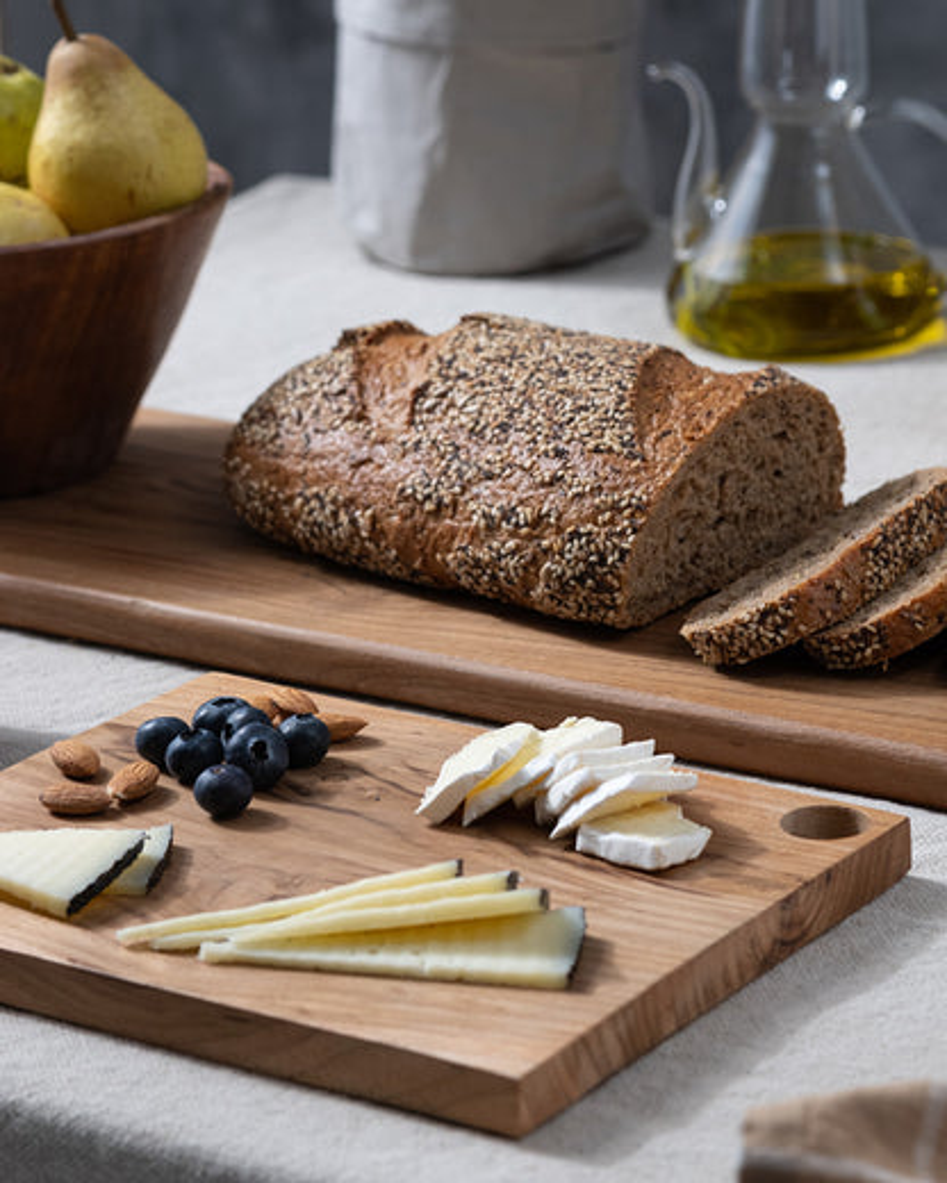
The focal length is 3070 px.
The pile of blueberries at (231, 751) or the seeded bread crust at (536, 465): which one's larger?
Options: the seeded bread crust | the pile of blueberries

the seeded bread crust

For my lab report, what is the width of the glass spout at (693, 162)? (Unit: inches)

0.6 inches

How long is the white cheese slice at (438, 952) at its longest point?
Options: 2.4 inches | 3.4 inches | 1.2 inches | 1.7 inches

3.4 inches

How wide does the blueberry at (258, 754) measure? (Unit: inches)

0.6 inches

